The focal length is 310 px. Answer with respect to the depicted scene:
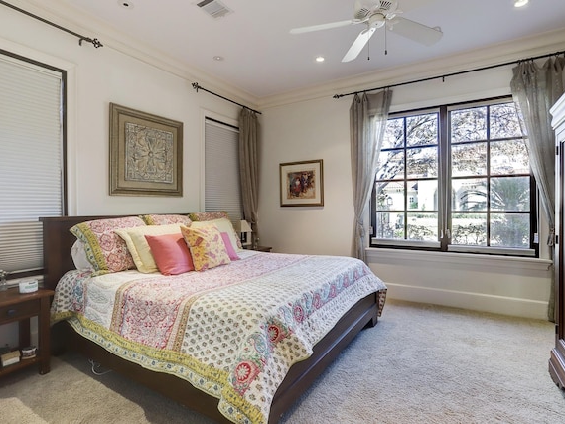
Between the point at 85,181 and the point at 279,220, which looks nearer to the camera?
the point at 85,181

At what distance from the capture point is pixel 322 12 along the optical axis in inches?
107

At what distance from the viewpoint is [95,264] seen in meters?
2.43

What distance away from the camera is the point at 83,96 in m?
2.83

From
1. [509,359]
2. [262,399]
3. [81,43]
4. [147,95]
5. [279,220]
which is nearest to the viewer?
[262,399]

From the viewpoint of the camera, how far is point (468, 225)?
3.62 metres

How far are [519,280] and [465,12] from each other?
2.74 m

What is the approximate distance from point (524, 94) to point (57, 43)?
14.6 feet

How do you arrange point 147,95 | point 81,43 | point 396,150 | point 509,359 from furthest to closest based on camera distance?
point 396,150
point 147,95
point 81,43
point 509,359

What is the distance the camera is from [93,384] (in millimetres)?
2113

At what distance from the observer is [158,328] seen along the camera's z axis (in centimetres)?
185

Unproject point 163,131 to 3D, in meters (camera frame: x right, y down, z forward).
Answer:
(-1.35, -0.91, 3.50)

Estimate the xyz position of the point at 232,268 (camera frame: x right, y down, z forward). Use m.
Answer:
(-0.43, 0.48, 2.64)

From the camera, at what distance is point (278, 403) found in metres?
1.62

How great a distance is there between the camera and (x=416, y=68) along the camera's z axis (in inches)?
147

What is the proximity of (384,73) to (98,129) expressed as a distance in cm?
335

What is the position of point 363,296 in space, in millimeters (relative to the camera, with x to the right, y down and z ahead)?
(724, 752, 2747)

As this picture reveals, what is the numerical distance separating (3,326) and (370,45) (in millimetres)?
4147

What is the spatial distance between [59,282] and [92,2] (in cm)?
232

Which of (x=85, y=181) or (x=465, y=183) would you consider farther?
(x=465, y=183)

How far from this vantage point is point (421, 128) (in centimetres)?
388

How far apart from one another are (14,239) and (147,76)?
2.03 m

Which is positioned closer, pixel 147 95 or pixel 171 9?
pixel 171 9
